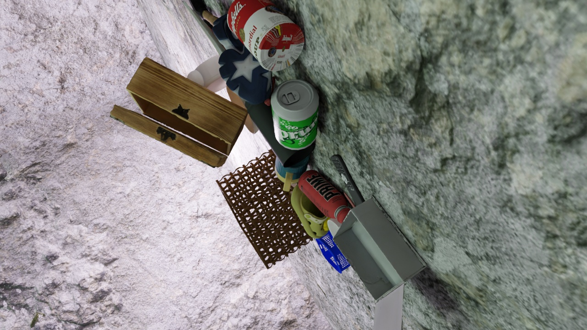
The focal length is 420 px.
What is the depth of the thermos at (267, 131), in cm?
97.4
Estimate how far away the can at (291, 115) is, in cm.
81.1
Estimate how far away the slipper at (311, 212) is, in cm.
113.5
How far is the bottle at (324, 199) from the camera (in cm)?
97.4
